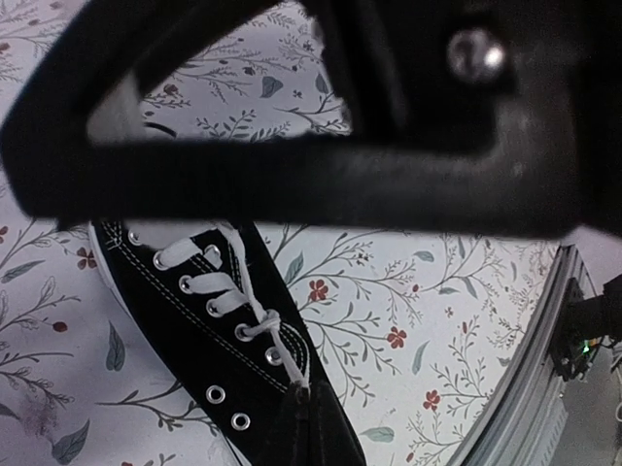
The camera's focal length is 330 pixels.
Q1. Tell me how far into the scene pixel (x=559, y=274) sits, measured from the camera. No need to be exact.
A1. 43 centimetres

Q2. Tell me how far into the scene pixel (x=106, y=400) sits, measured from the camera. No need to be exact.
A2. 13 centimetres

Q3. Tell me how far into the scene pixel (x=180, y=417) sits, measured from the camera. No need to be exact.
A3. 15 centimetres

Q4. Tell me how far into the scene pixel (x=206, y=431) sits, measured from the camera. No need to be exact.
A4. 15 centimetres

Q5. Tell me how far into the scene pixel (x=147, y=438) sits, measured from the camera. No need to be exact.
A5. 14 centimetres

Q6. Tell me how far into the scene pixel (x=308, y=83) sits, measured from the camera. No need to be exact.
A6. 30 centimetres

